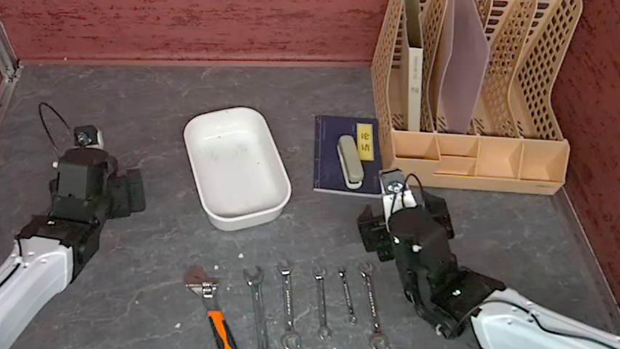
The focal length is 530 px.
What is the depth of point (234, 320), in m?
0.863
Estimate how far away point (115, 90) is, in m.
1.180
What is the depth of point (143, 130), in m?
1.122
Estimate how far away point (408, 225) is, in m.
0.672
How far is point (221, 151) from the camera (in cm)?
107.7
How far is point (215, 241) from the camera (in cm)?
95.2
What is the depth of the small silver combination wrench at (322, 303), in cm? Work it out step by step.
Opposite edges: (321, 271), (324, 335)
Actual size ≈ 10.3 cm
Size in pixels = √((324 − 321)² + (335 − 271)²) = 64 px
Depth = focal length × actual size / size in pixels = 530 × 10.3 / 64 = 85.3 cm
